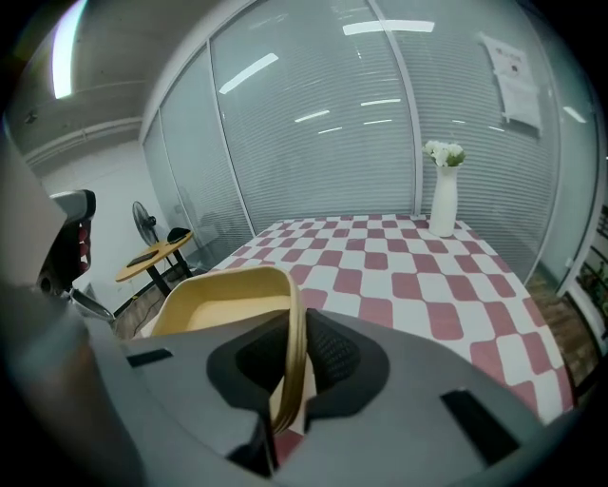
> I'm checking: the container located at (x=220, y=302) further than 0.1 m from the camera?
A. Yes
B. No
A
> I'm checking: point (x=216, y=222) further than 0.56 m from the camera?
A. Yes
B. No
A
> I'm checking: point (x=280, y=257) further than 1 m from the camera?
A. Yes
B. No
B
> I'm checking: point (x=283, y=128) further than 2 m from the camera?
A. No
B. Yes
A
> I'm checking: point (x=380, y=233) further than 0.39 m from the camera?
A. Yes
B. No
A
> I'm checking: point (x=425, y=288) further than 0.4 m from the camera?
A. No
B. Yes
A
